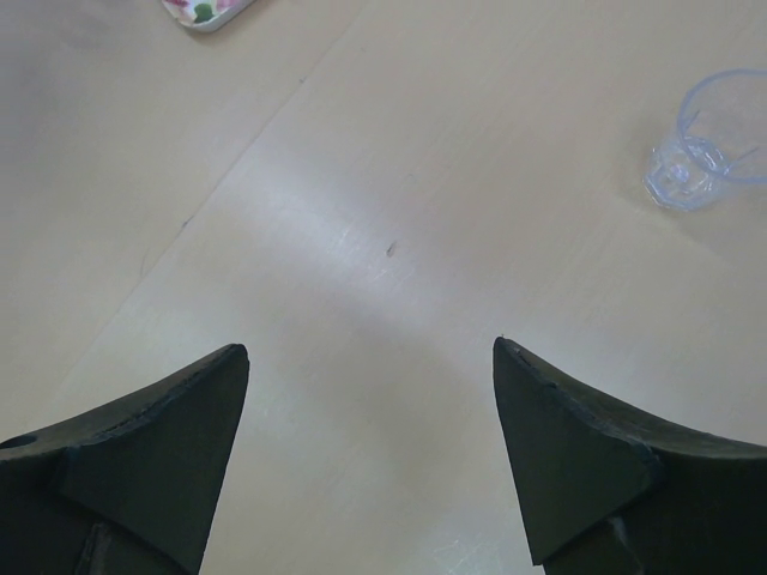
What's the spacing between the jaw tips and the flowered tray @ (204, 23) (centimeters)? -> approx. 34.6 cm
